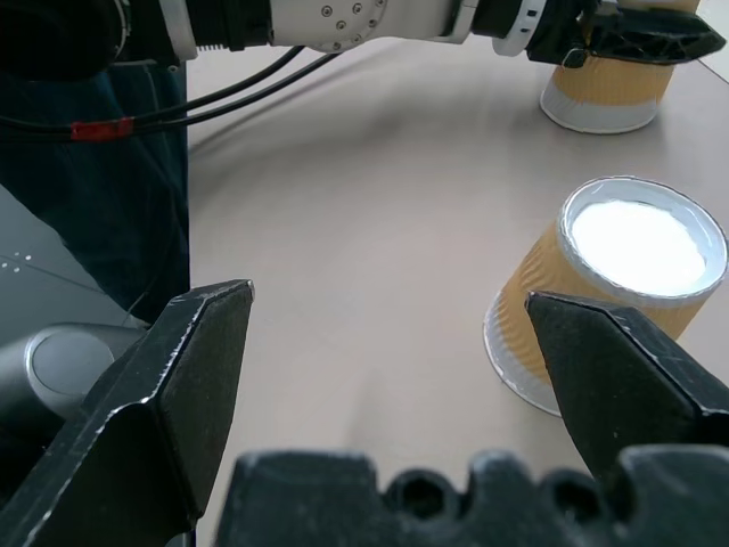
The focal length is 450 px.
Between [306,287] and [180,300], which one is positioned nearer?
[180,300]

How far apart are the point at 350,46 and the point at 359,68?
0.278 feet

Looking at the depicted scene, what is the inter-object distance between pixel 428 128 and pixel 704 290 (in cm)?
19.7

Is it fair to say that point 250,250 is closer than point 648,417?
No

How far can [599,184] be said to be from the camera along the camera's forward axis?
15.7 centimetres

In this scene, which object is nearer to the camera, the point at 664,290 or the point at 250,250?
the point at 664,290

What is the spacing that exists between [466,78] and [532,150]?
0.086 m

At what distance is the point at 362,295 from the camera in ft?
0.738

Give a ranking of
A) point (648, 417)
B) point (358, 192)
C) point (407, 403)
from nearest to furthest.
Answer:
point (648, 417), point (407, 403), point (358, 192)

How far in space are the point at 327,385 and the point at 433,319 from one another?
0.059 m

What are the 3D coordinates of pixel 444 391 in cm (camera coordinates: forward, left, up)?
(19.5, -3.7, -5.1)

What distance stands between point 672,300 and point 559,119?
0.191 meters

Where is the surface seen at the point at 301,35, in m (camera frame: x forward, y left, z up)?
(0.242, 0.031, 0.129)

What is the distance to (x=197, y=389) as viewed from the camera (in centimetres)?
6.7

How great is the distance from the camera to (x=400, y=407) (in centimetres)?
19.1

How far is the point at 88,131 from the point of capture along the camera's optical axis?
263 mm

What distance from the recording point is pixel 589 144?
11.19 inches

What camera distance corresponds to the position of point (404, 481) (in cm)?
5.1

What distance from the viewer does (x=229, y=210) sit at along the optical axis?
261mm

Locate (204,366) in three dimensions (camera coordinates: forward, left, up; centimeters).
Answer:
(7.0, 2.4, -1.5)

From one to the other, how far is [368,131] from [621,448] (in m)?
0.256

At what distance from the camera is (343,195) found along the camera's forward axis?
0.264 metres

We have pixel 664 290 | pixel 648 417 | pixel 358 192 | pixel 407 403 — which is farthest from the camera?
pixel 358 192
